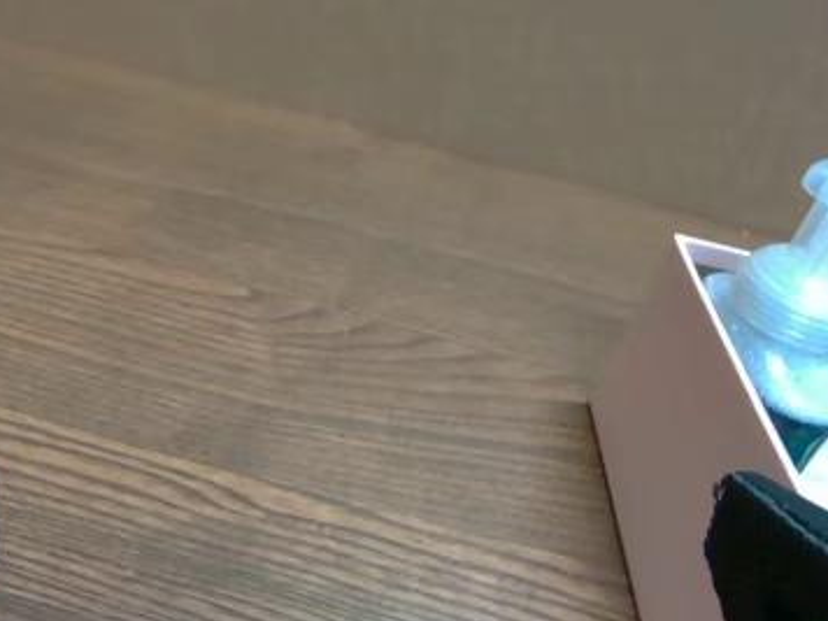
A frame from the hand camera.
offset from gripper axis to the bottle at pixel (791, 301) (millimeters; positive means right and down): 153, 62
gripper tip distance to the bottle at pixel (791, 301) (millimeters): 224
